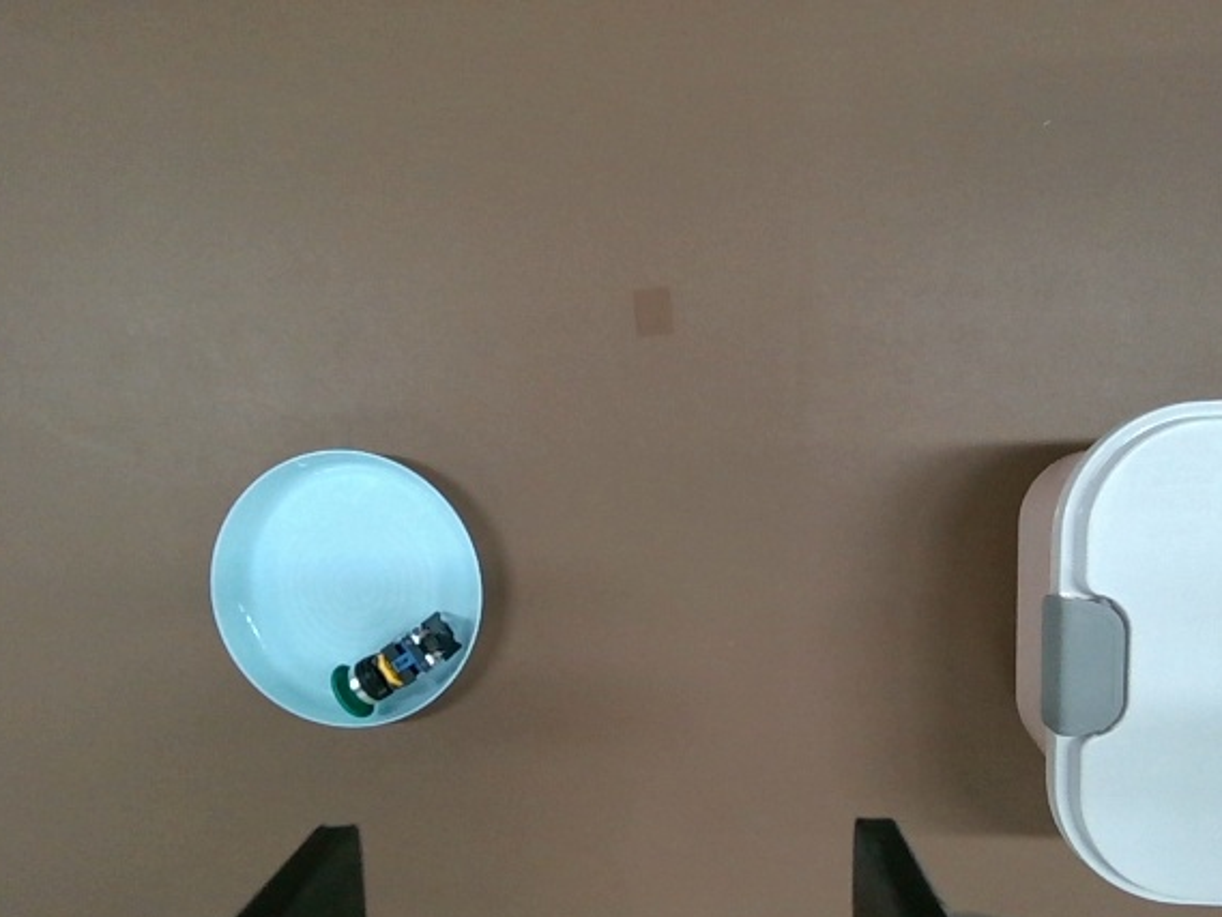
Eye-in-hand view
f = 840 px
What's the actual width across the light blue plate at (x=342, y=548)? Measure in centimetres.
The light blue plate at (x=342, y=548): about 18.5 centimetres.

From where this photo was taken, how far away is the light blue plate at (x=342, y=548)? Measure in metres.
Maybe 0.558 metres.

